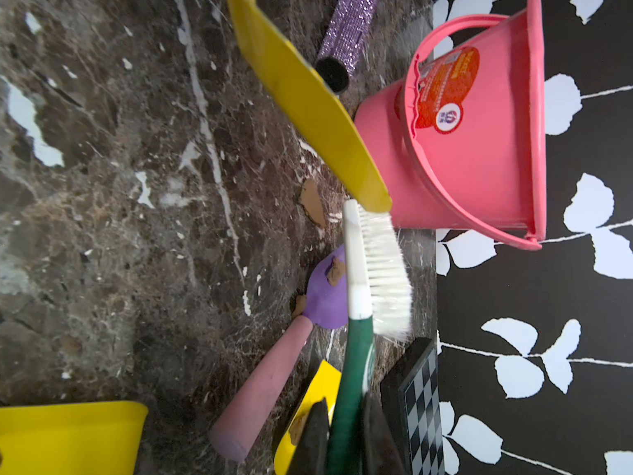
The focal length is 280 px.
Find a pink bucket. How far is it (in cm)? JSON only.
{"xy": [452, 127], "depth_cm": 23.8}
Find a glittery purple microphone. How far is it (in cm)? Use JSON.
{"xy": [337, 57], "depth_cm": 24.8}
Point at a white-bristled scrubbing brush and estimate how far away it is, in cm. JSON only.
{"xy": [378, 283], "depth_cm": 11.9}
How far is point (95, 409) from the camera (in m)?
0.118
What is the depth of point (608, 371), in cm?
45.6
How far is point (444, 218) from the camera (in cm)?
29.0
